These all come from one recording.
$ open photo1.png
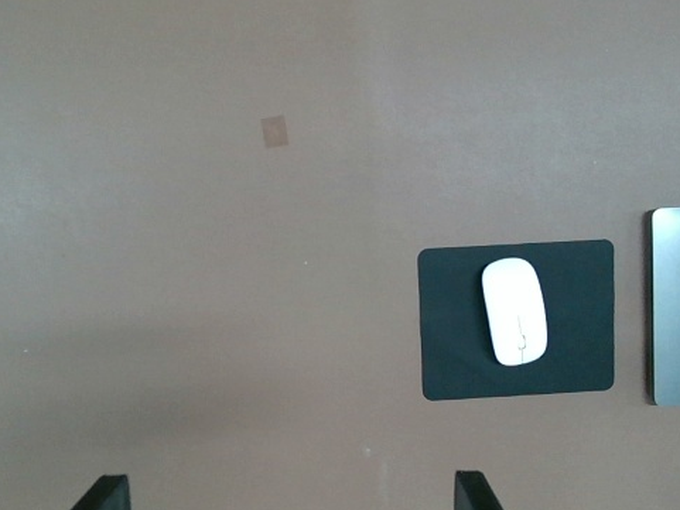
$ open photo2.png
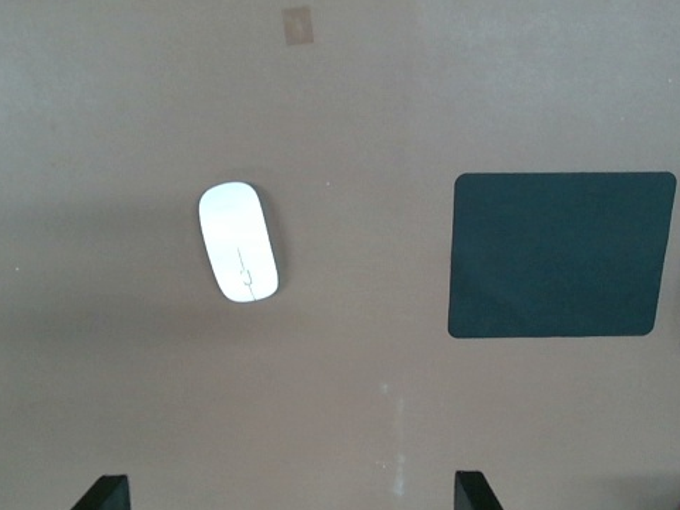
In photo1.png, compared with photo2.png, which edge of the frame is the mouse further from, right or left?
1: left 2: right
1
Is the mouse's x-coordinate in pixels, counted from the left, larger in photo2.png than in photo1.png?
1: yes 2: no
2
